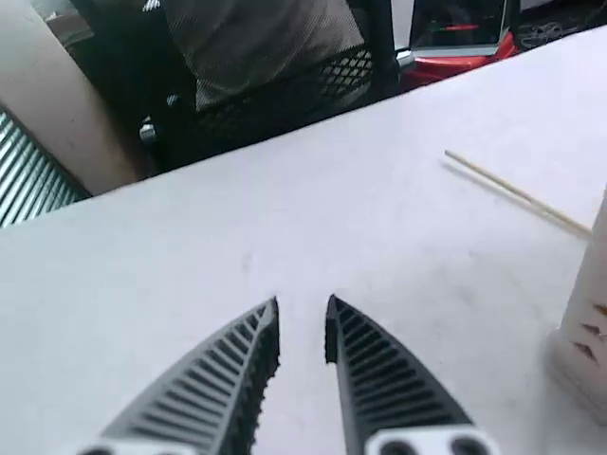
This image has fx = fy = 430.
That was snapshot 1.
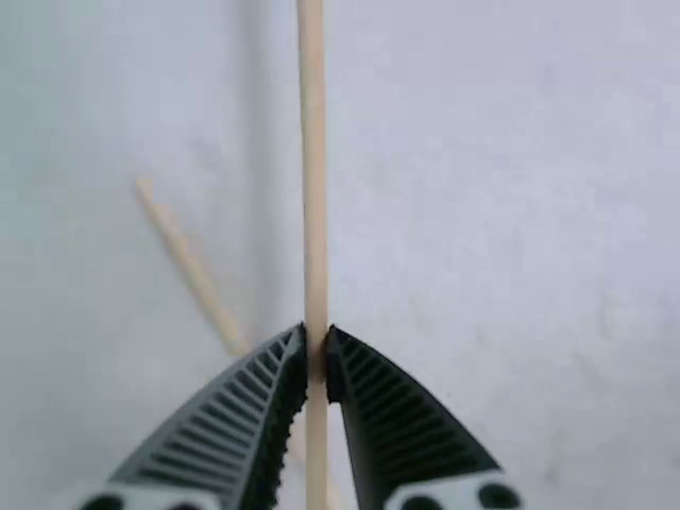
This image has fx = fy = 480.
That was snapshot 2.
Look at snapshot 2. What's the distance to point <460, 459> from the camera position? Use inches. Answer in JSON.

{"value_in": 3.5}

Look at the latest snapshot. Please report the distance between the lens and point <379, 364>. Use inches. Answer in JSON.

{"value_in": 4.6}

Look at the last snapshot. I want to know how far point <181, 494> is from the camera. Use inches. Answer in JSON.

{"value_in": 3.1}

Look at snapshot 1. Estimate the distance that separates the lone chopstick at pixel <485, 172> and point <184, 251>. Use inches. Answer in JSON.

{"value_in": 9.0}

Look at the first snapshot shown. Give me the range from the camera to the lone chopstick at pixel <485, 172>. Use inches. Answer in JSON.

{"value_in": 12.1}

